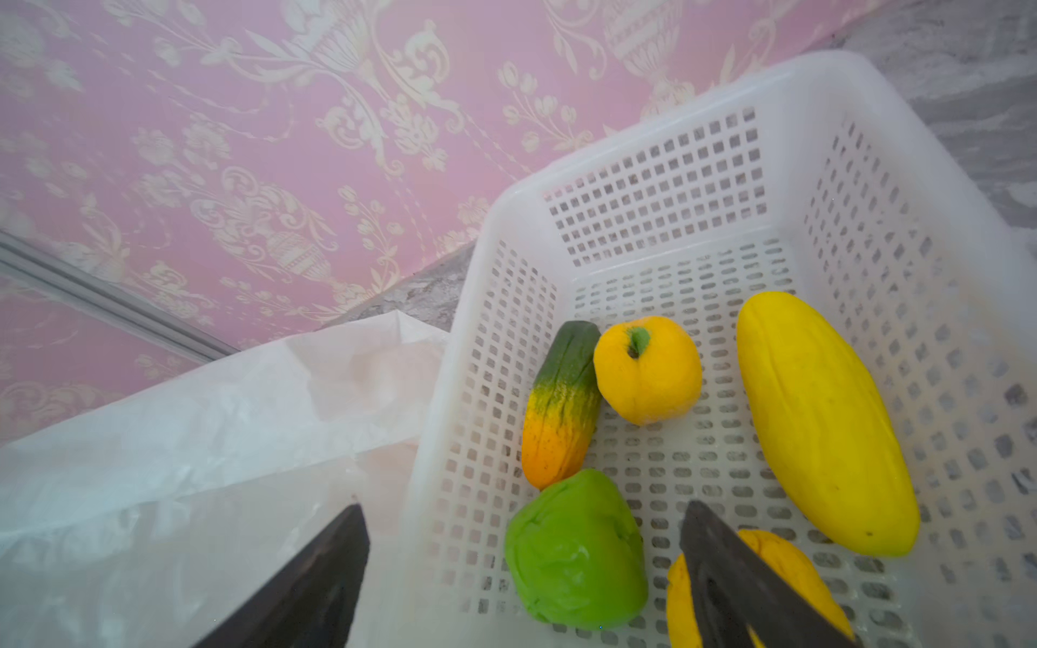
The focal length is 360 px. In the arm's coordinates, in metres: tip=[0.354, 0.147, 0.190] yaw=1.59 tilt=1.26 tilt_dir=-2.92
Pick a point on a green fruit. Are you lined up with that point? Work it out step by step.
Green fruit: pixel (578, 552)
Going straight down, the gripper lands at: (680, 598)
Error right in the picture ~ -0.029 m
Error up in the picture ~ 0.014 m
Picture right, in the arm's axes = (cos(yaw), sin(yaw)) = (cos(1.59), sin(1.59)) = (-0.019, 1.000)
Picture up, in the arm's axes = (-sin(yaw), cos(yaw)) = (-1.000, -0.019)
Move = error right * picture right + error up * picture up = -0.029 * (-0.019, 1.000) + 0.014 * (-1.000, -0.019) = (-0.013, -0.029) m
New position = tip + move = (0.354, 0.147) + (-0.013, -0.029) = (0.341, 0.118) m
Distance to move = sqrt((-0.013)**2 + (-0.029)**2) = 0.032 m
Lined up (within 0.02 m)? 0.032 >= 0.02, so no
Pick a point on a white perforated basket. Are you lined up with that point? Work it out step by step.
White perforated basket: pixel (673, 185)
Going straight down, the gripper lands at: (680, 598)
Error right in the picture ~ 0.081 m
Error up in the picture ~ 0.238 m
Picture right, in the arm's axes = (cos(yaw), sin(yaw)) = (cos(1.59), sin(1.59)) = (-0.019, 1.000)
Picture up, in the arm's axes = (-sin(yaw), cos(yaw)) = (-1.000, -0.019)
Move = error right * picture right + error up * picture up = 0.081 * (-0.019, 1.000) + 0.238 * (-1.000, -0.019) = (-0.240, 0.076) m
New position = tip + move = (0.354, 0.147) + (-0.240, 0.076) = (0.114, 0.223) m
Distance to move = sqrt((-0.240)**2 + 0.076**2) = 0.252 m
Lined up (within 0.02 m)? 0.252 >= 0.02, so no
